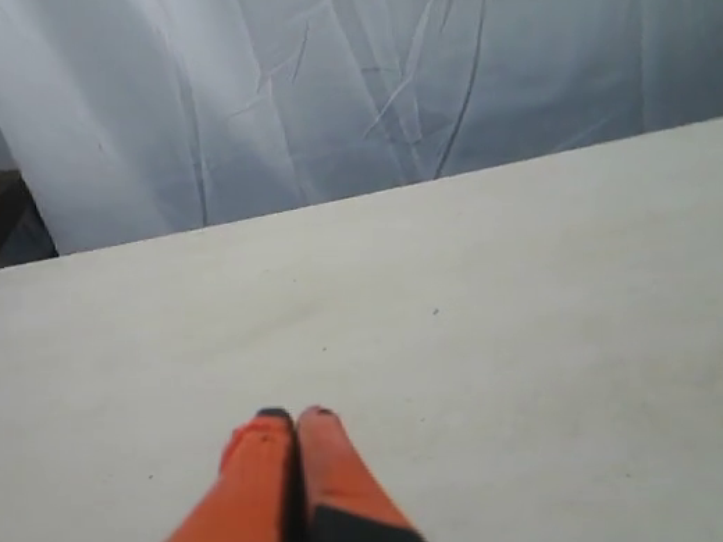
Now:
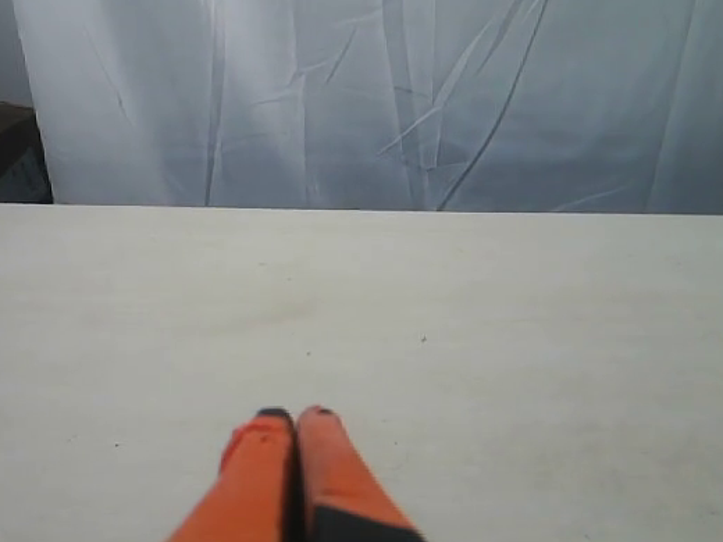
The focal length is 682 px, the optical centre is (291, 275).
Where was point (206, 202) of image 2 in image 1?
[204, 222]
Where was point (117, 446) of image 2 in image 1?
[150, 481]
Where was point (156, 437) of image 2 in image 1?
[186, 463]
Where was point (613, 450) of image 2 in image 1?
[641, 382]
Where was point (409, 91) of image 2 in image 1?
[376, 69]
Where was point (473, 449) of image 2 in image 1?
[499, 410]
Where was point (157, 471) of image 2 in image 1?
[192, 497]
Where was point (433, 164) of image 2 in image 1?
[417, 135]
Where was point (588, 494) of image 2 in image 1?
[622, 431]
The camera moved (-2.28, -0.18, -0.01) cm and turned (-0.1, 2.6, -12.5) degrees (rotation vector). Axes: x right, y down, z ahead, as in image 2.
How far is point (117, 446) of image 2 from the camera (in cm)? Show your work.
Same point in image 1: (150, 481)
Lens distortion: small
Corrected for the turn = (150, 481) rotated by (0.1, -2.6, 12.5) degrees = (76, 443)
Parallax in x = 76 - 117 = -41 px
Pixels from centre = 76 - 291 = -215 px
Depth = (focal length × move right - pixels from centre × move ahead) / parallax = (682 × (-2.28) - (-215) × (-0.01)) / (-41) = (-1554.96 - 2.15) / (-41) = -1557.11 / (-41) = 38.0 cm
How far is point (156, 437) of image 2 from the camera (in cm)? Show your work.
Same point in image 1: (186, 463)
Lens distortion: small
Corrected for the turn = (186, 463) rotated by (0.1, -2.6, 12.5) degrees = (116, 433)
Parallax in x = 116 - 156 = -40 px
Pixels from centre = 116 - 291 = -175 px
Depth = (focal length × move right - pixels from centre × move ahead) / parallax = (682 × (-2.28) - (-175) × (-0.01)) / (-40) = (-1554.96 - 1.75) / (-40) = -1556.71 / (-40) = 38.9 cm
